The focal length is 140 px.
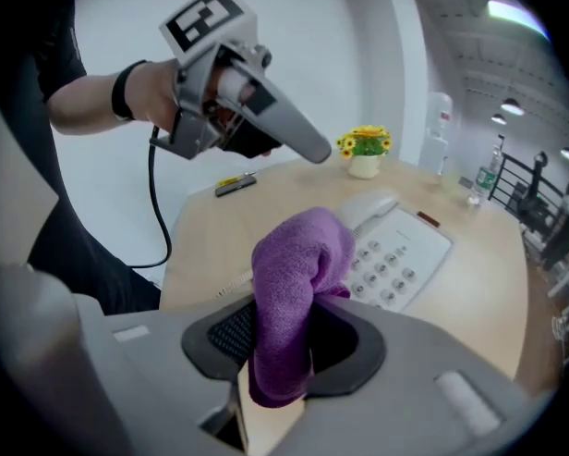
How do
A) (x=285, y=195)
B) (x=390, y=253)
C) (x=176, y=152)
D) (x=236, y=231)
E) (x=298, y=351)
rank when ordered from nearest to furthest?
1. (x=298, y=351)
2. (x=176, y=152)
3. (x=390, y=253)
4. (x=236, y=231)
5. (x=285, y=195)

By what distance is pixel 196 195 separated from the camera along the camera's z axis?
1.899ft

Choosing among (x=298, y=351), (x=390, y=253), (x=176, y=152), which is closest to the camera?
(x=298, y=351)

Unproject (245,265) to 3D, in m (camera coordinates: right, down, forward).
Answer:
(-0.070, 0.068, 0.242)

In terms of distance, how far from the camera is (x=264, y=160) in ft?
2.23

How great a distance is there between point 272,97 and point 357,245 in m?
0.19

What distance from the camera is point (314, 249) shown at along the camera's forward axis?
0.280ft

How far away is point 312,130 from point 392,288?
0.18 m

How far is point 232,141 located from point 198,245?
26.6cm

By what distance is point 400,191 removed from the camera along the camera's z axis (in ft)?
1.13

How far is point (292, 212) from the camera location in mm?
343

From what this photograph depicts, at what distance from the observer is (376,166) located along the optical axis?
1.317 ft

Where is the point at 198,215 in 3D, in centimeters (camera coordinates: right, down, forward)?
(-29.0, -4.3, 42.5)

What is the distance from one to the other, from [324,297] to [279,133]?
122 millimetres

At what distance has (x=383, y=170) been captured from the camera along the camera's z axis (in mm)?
465

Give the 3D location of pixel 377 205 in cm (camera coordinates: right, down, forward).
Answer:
(14.0, -3.3, 18.6)

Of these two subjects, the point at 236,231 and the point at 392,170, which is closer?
the point at 236,231

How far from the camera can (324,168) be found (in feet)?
1.79

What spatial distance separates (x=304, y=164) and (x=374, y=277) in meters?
0.61

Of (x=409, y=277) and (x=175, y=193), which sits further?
(x=175, y=193)

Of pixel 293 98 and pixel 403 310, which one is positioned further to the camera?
pixel 293 98

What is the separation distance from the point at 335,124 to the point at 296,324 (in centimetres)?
100.3

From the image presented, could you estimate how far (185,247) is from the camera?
1.011 ft
